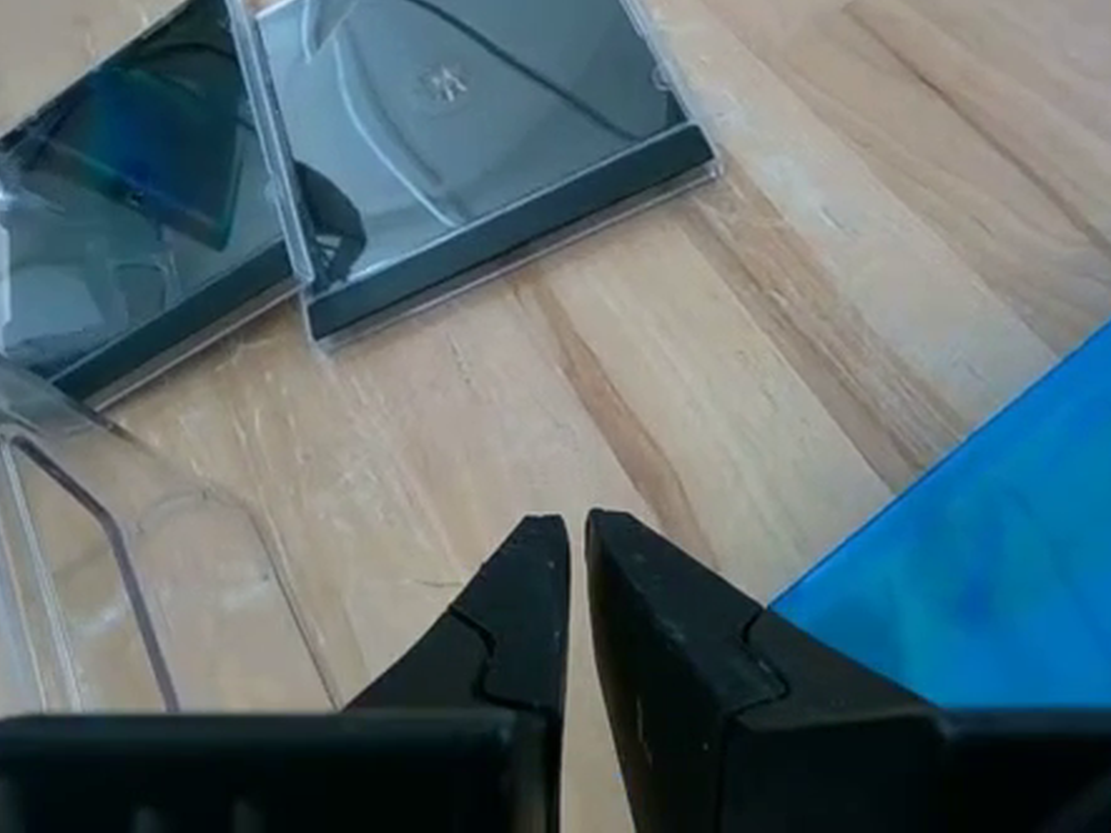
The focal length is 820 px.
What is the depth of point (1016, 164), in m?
0.20
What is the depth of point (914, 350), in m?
0.19
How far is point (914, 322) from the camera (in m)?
0.19
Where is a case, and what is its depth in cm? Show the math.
Location: (490, 116)
Edge pixels: (297, 175), (644, 17)
Size in pixels = √((644 − 297)² + (175 − 17)²) = 381 px
Real size ≈ 12.1 cm
Distance = focal length × real size ÷ size in pixels = 820 × 12.1 ÷ 381 = 26.0 cm
